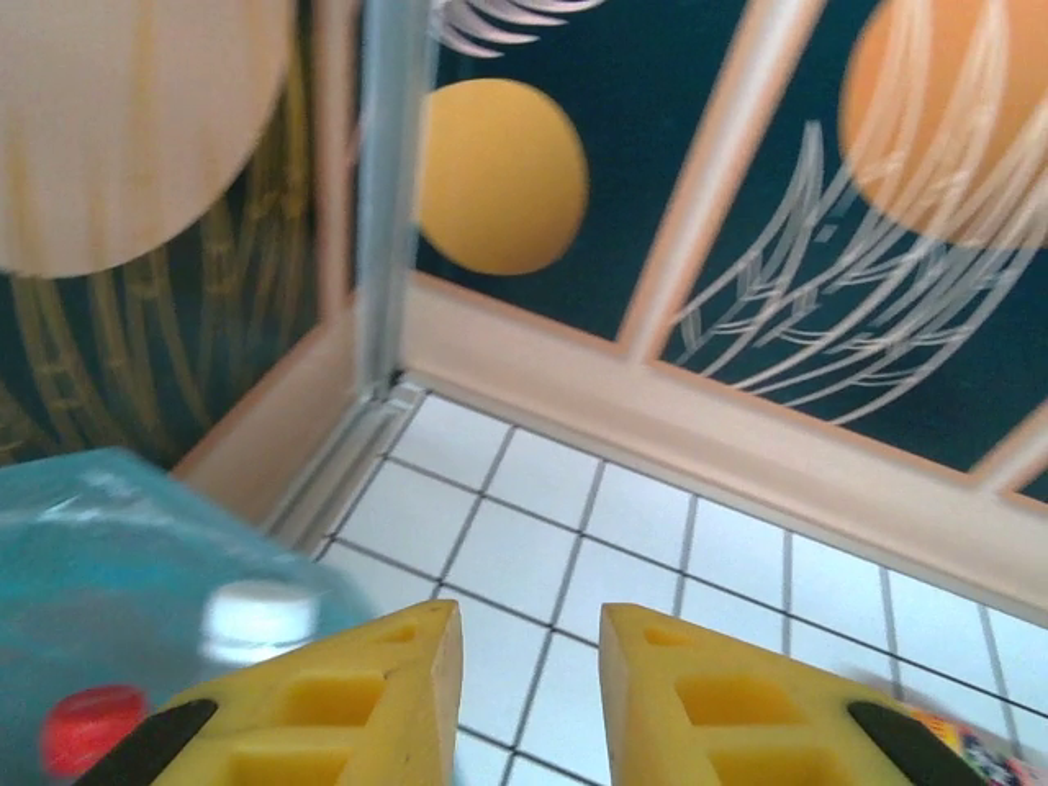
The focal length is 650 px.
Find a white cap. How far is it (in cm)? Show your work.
Position in the image: (256, 621)
Edge pixels: (204, 618), (315, 626)
Apparent span = sqrt((315 - 204)^2 + (626 - 618)^2) = 111 px
Real span: about 3.3 cm
Depth = focal length * real span / apparent span = 650 * 3.3 / 111 = 19.3 cm
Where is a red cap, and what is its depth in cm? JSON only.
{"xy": [89, 721], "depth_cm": 23.1}
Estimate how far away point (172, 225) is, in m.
0.358
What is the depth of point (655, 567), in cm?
59.5
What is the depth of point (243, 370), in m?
0.485
